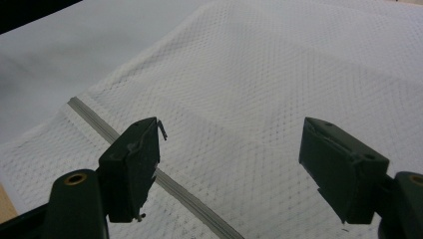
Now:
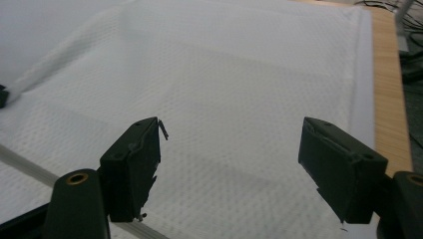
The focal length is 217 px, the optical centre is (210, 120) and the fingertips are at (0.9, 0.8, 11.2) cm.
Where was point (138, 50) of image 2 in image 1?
[243, 48]
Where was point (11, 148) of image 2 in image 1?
[113, 127]
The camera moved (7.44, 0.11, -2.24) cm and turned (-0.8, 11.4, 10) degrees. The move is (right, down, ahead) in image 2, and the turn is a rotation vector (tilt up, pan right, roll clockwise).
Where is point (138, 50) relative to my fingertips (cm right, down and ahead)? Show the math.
Same point in image 1: (243, 48)
Lens distortion: small
Corrected for the turn = (243, 48) rotated by (0.8, -11.4, -10) degrees = (187, 44)
Disparity in x = 187 - 138 = 49 px
Pixels from centre = 187 - 210 = -23 px
Depth = (focal length × move right - pixels from centre × move ahead) / disparity = (217 × 7.44 - (-23) × (-2.24)) / 49 = (1614.48 - 51.52) / 49 = 1562.96 / 49 = 31.9 cm
Right of the camera ≈ -10.7 cm
Down from the camera ≈ -10.3 cm
From the fingertips = (right, down, depth) - fingertips = (-10.7, -10.3, 31.9) - (0.9, 0.8, 11.2) = (-11.6, -11.1, 20.7) cm
Is that point where the fingertips would close? no
